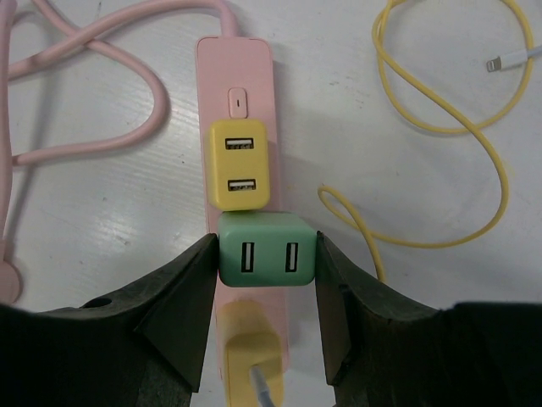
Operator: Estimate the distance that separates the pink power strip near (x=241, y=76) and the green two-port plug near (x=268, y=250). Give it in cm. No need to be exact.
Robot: Around 10 cm
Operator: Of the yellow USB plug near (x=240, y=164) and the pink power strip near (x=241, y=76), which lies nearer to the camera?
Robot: The yellow USB plug
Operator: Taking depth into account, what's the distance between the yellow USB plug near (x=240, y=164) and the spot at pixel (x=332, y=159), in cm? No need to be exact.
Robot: Around 9 cm
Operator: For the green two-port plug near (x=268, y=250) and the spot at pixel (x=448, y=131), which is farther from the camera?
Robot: The spot at pixel (x=448, y=131)
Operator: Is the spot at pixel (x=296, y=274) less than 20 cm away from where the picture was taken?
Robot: Yep
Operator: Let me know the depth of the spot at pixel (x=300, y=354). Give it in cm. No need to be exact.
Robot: Around 23 cm
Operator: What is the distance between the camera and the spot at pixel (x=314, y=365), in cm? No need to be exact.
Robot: Around 23 cm
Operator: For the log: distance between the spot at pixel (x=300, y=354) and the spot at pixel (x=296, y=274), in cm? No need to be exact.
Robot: Around 12 cm
